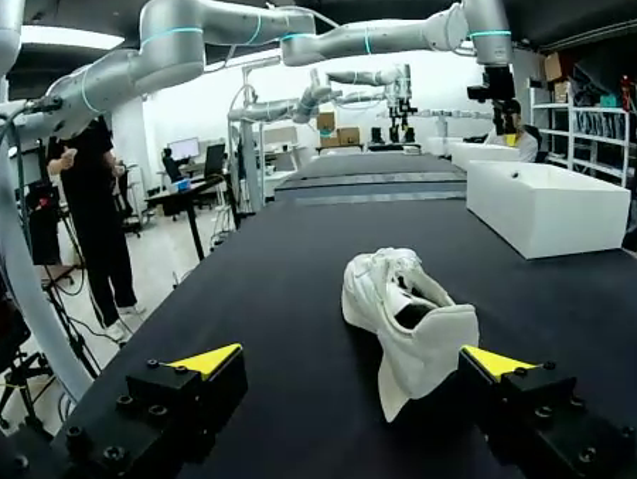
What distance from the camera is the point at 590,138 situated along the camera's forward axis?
88.15 inches

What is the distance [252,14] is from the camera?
509mm

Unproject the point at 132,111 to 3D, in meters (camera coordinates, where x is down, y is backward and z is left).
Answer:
(-2.558, -4.772, 3.853)

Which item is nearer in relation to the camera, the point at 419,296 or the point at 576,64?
the point at 419,296

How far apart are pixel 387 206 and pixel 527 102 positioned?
4.765 m

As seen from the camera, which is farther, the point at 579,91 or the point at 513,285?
the point at 579,91

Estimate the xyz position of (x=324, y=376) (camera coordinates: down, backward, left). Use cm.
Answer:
(14.7, -29.8, -0.4)

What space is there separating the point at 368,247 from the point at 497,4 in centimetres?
63.3

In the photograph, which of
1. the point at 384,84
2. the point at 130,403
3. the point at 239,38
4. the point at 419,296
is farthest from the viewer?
the point at 384,84

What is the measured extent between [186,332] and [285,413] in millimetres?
218

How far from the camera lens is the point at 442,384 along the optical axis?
0.631ft

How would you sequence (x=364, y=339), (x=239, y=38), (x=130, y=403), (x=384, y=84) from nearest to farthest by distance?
(x=130, y=403)
(x=364, y=339)
(x=239, y=38)
(x=384, y=84)

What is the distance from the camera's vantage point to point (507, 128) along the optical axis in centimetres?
54.8

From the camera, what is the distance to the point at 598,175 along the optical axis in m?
2.576

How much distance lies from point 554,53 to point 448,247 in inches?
194.11

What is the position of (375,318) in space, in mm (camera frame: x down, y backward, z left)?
(76, -275, -54)

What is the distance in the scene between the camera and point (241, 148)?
2191 millimetres

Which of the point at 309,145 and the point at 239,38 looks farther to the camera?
the point at 309,145

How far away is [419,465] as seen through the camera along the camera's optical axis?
0.589 ft

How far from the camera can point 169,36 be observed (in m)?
0.393

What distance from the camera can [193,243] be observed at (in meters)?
3.201

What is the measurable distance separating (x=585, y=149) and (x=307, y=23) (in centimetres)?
428.4

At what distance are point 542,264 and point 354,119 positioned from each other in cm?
435.4
